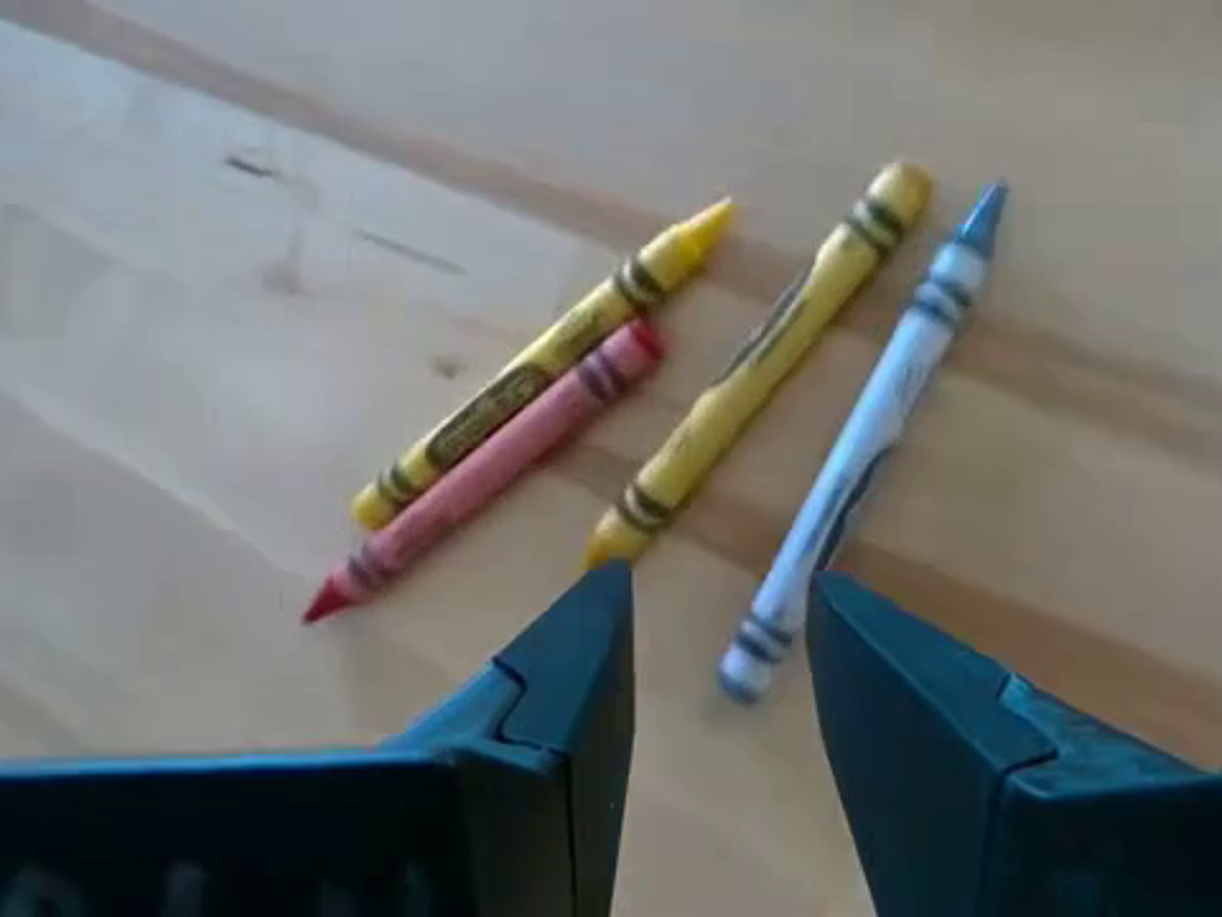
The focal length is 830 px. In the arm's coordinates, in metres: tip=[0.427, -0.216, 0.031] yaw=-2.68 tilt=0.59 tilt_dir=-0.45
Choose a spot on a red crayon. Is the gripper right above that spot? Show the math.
Red crayon: pixel (625, 357)
Going straight down, the gripper lands at: (792, 588)
Offset right in the picture ≈ -0.029 m
Offset up in the picture ≈ 0.039 m
Picture right, in the arm's axes = (cos(yaw), sin(yaw)) = (cos(-2.68), sin(-2.68)) = (-0.895, -0.445)
Picture up, in the arm's axes = (-sin(yaw), cos(yaw)) = (0.445, -0.895)
Move = offset right * picture right + offset up * picture up = -0.029 * (-0.895, -0.445) + 0.039 * (0.445, -0.895) = (0.043, -0.022) m
New position = tip + move = (0.427, -0.216) + (0.043, -0.022) = (0.470, -0.238) m
Length of the move = sqrt(0.043^2 + (-0.022)^2) = 0.048 m
Lined up (within 0.02 m)? 0.048 >= 0.02, so no
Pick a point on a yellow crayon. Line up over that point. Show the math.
Yellow crayon: pixel (658, 268)
Going straight down, the gripper lands at: (792, 588)
Offset right in the picture ≈ -0.022 m
Offset up in the picture ≈ 0.055 m
Picture right, in the arm's axes = (cos(yaw), sin(yaw)) = (cos(-2.68), sin(-2.68)) = (-0.895, -0.445)
Picture up, in the arm's axes = (-sin(yaw), cos(yaw)) = (0.445, -0.895)
Move = offset right * picture right + offset up * picture up = -0.022 * (-0.895, -0.445) + 0.055 * (0.445, -0.895) = (0.044, -0.039) m
New position = tip + move = (0.427, -0.216) + (0.044, -0.039) = (0.471, -0.255) m
Length of the move = sqrt(0.044^2 + (-0.039)^2) = 0.059 m
Lined up already (within 0.02 m)? 0.059 >= 0.02, so no
